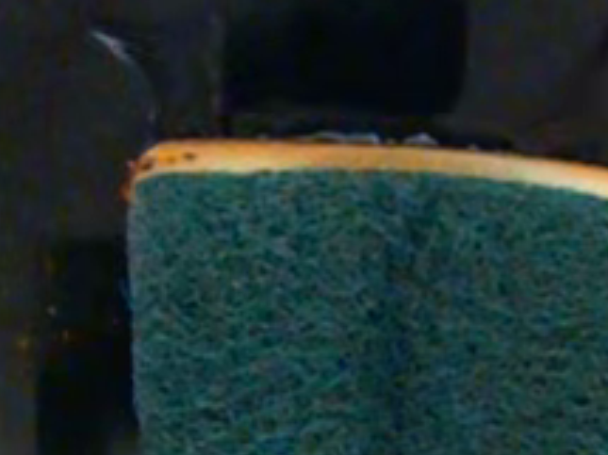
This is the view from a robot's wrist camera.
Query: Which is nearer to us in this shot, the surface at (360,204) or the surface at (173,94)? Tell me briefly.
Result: The surface at (360,204), by the look of it.
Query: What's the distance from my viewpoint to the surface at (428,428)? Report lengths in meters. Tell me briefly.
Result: Looks like 0.091 m.
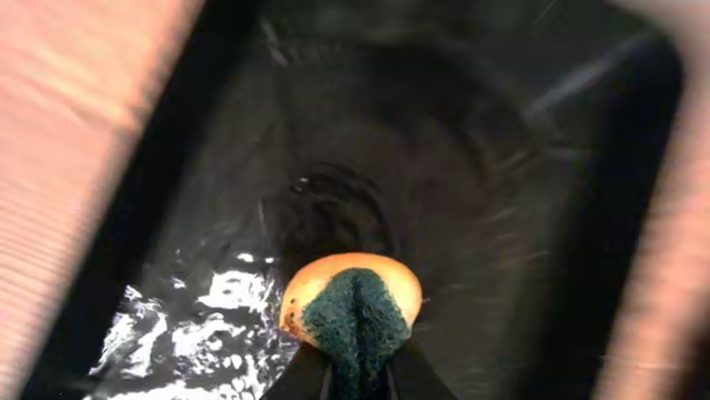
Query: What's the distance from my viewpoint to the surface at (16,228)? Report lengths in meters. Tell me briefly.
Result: Looks like 0.151 m.
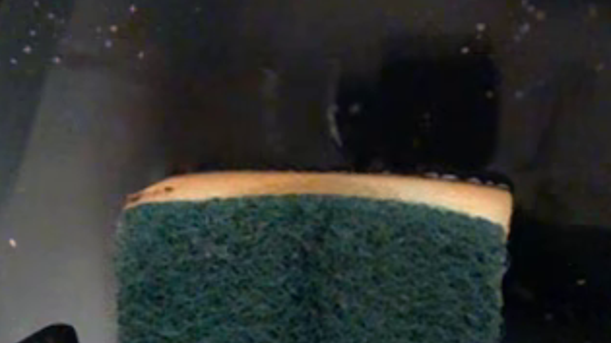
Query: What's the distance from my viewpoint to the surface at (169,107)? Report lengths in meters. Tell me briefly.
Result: Looks like 0.124 m.
